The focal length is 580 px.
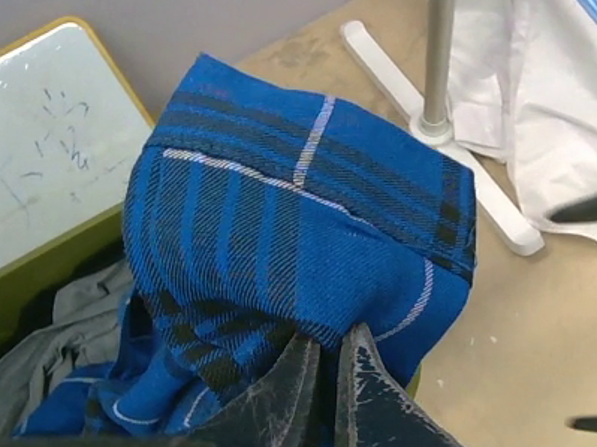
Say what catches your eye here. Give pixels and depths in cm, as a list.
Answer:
- shirt [301,219]: 13.6 cm

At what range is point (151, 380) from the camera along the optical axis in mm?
167

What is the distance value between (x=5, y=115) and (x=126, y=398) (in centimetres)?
53.0

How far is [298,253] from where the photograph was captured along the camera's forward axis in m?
0.133

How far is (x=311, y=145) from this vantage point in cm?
14.4

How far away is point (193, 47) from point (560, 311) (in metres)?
0.523

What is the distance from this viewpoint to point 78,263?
543 millimetres

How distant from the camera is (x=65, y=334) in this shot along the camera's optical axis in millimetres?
520

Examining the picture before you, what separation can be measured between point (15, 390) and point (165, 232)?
0.453 m

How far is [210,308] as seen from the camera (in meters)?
0.135

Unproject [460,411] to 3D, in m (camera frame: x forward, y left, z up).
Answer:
(0.560, -0.161, -0.188)

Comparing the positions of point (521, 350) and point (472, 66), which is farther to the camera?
point (472, 66)

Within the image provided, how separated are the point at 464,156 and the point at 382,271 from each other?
54.6cm

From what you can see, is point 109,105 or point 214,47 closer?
point 109,105

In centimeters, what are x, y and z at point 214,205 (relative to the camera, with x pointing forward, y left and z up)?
(13.5, 1.9, 0.4)

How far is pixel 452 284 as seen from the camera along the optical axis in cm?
14.0

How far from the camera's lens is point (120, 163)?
65.3 cm
